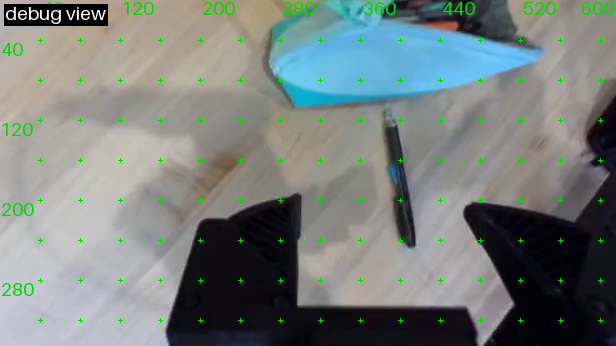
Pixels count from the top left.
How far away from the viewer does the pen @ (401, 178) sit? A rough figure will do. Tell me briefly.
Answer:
Estimated at 37cm.
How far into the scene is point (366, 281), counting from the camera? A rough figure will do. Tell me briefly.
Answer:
Around 37cm.
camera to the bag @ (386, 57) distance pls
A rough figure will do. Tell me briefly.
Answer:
Roughly 29cm.
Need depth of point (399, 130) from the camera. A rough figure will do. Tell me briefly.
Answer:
37cm or so.
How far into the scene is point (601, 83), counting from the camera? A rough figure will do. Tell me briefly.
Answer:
Somewhere near 47cm.
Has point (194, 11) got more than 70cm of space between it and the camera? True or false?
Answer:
False.
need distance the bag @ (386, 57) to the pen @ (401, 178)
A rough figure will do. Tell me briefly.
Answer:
13cm
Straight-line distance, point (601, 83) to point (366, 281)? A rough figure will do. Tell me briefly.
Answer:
39cm
